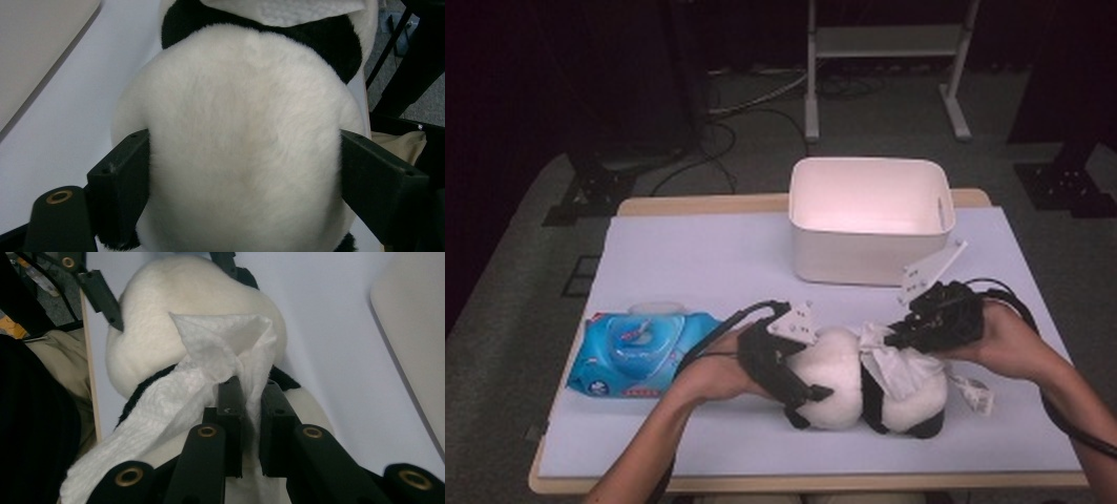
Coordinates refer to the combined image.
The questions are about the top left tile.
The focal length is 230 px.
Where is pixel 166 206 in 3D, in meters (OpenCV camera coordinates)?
(-0.020, 0.030, 0.084)

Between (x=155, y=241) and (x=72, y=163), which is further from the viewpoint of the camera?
(x=72, y=163)

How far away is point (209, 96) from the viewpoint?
83mm

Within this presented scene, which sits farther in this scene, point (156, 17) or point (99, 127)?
point (156, 17)

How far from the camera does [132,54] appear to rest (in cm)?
24.5

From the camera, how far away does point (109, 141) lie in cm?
20.0

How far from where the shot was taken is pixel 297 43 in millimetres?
93

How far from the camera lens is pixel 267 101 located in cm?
8.3

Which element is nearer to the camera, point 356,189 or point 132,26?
point 356,189

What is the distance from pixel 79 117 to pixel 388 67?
4.227 ft

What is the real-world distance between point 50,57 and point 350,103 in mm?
264

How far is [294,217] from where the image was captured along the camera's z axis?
0.08 metres

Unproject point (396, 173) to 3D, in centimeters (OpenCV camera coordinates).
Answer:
(4.9, 1.4, 6.3)

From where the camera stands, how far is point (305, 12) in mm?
117

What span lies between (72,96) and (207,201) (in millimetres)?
209

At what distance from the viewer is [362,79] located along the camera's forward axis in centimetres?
22.9
